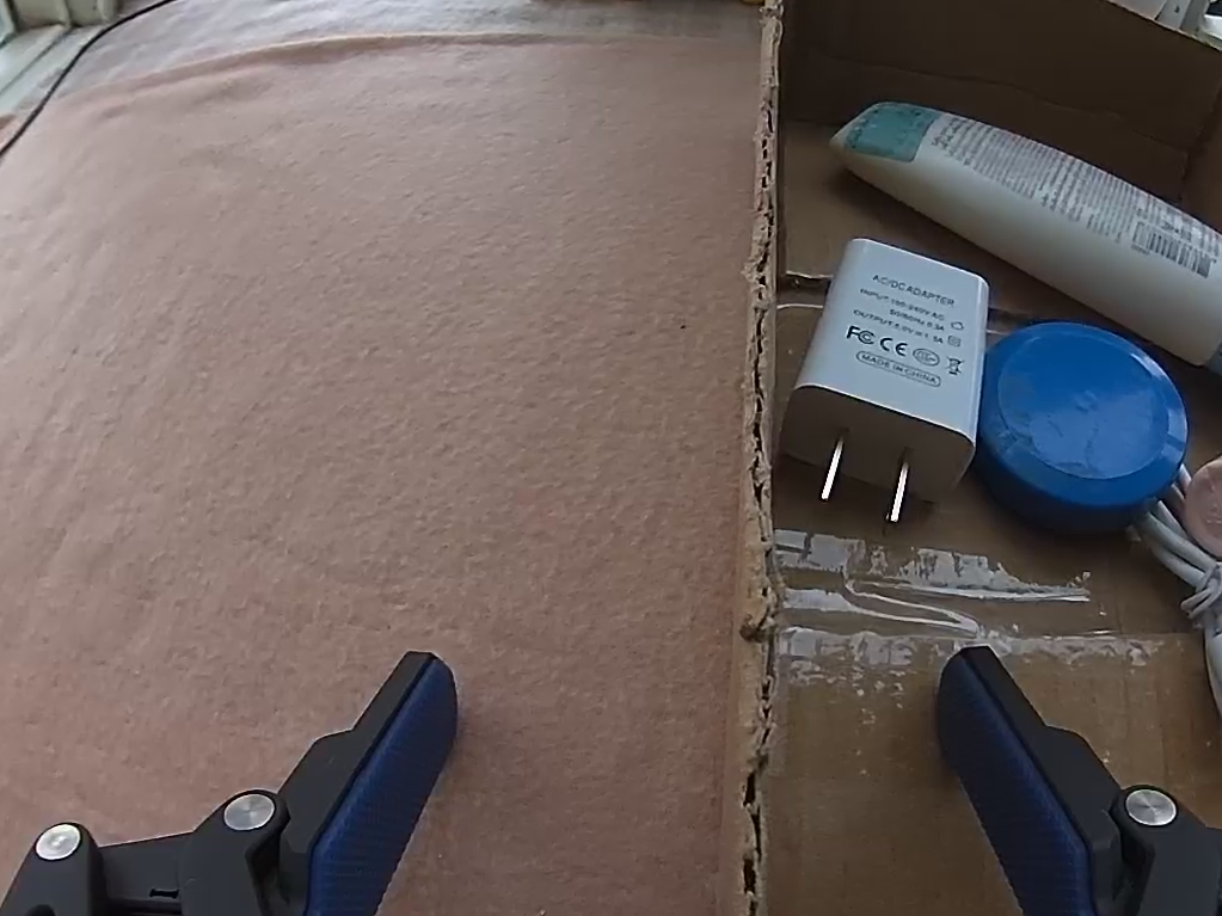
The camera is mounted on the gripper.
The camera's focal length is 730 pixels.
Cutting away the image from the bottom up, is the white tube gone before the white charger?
no
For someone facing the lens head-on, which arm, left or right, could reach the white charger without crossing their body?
left
